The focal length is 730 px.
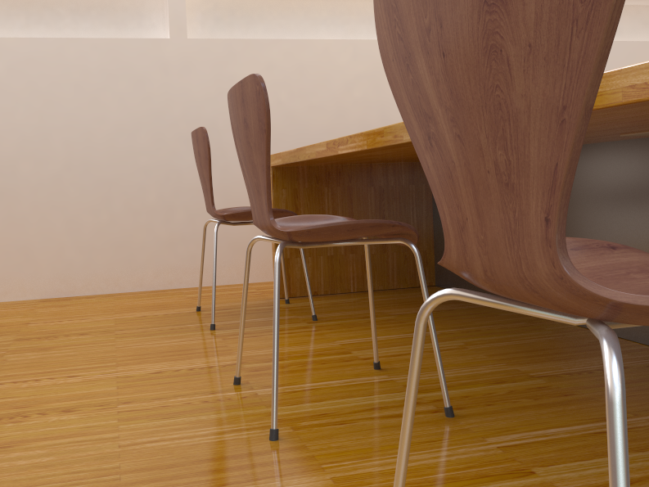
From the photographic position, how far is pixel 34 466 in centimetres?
127

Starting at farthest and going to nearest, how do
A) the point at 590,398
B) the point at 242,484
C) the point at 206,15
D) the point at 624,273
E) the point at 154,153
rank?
the point at 206,15, the point at 154,153, the point at 590,398, the point at 242,484, the point at 624,273

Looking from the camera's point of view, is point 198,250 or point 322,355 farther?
point 198,250

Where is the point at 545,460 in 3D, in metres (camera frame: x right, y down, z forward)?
(0.37, 0.36, 1.23)

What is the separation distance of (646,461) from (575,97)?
941 mm

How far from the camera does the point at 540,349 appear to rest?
2014 millimetres

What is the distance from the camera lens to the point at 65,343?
7.59ft

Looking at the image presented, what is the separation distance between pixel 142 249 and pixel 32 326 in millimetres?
884

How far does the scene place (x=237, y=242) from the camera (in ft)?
11.8

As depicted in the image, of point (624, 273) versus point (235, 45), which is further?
point (235, 45)

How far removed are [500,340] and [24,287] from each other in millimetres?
2239

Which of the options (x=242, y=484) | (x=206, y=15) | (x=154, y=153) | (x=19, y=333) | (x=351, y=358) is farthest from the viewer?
(x=206, y=15)

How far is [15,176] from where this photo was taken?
10.7 feet

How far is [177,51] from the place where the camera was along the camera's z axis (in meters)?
3.44

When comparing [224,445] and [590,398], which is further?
[590,398]

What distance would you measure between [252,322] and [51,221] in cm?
133

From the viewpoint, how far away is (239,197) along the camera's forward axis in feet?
11.7

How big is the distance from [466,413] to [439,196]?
0.90 m

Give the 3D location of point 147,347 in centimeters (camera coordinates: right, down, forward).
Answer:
(-54, 32, 221)

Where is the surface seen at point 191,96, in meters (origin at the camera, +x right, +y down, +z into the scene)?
(-0.65, -0.71, 3.47)

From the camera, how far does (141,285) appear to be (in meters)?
3.47

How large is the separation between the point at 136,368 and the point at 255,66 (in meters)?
2.02

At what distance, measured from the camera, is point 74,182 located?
3345 mm
